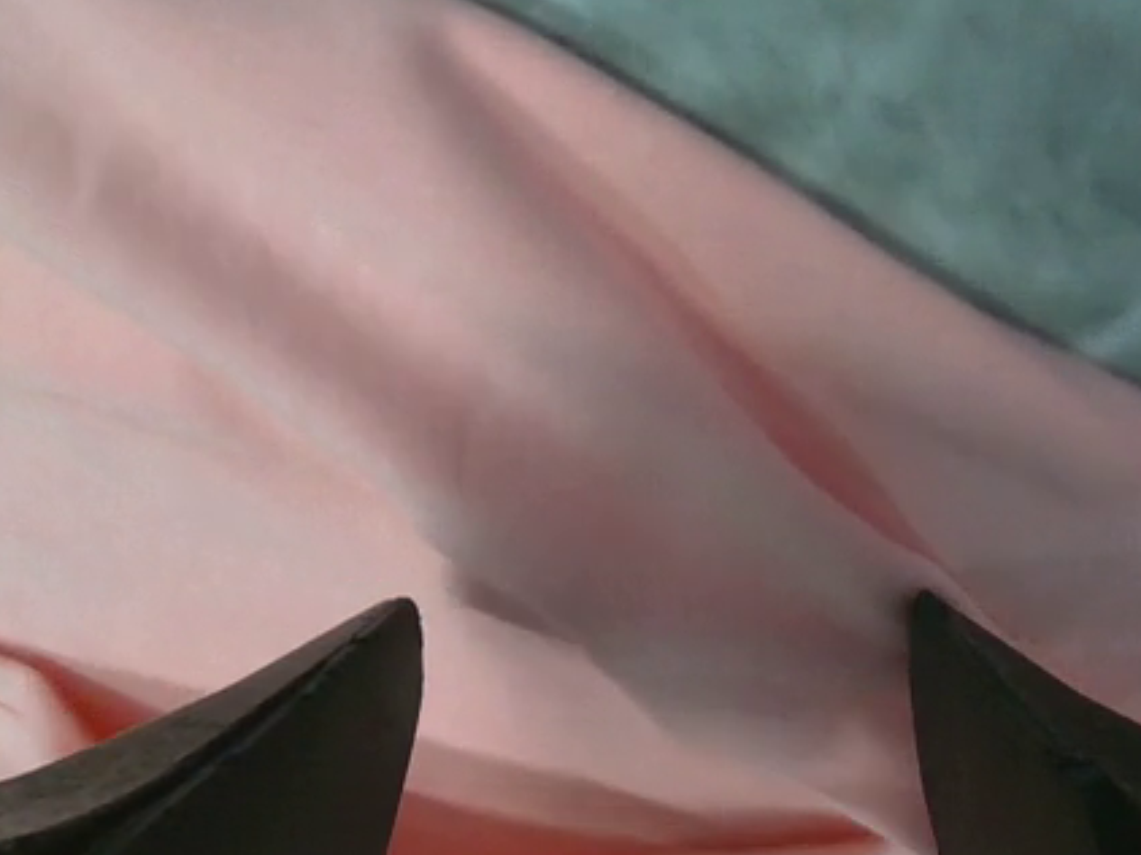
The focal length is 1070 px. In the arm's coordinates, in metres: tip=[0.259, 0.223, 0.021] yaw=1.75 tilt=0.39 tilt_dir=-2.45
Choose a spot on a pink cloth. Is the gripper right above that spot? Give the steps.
Pink cloth: at (260, 298)
Where the gripper would land: (666, 615)
Offset right in the picture ≈ -0.053 m
Offset up in the picture ≈ 0.043 m
Picture right, in the arm's axes = (cos(yaw), sin(yaw)) = (cos(1.75), sin(1.75)) = (-0.178, 0.984)
Picture up, in the arm's axes = (-sin(yaw), cos(yaw)) = (-0.984, -0.178)
Move = offset right × picture right + offset up × picture up = -0.053 × (-0.178, 0.984) + 0.043 × (-0.984, -0.178) = (-0.033, -0.060) m
New position = tip + move = (0.259, 0.223) + (-0.033, -0.060) = (0.226, 0.163) m
Distance to move = √((-0.033)² + (-0.060)²) = 0.068 m
Lined up (within 0.02 m)? 0.068 ≥ 0.02, so no
